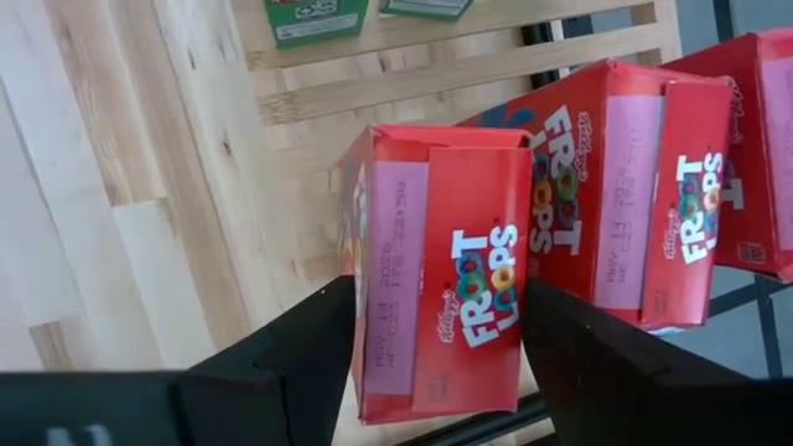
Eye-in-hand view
### The red box at pixel (752, 60) within 4 cm of the fingers' ends?
no

### Tell me the gap between the fingertips and the green cereal box at pixel (306, 20). Answer in a sentence.
Measured from the fingertips, the green cereal box at pixel (306, 20) is 12.5 cm away.

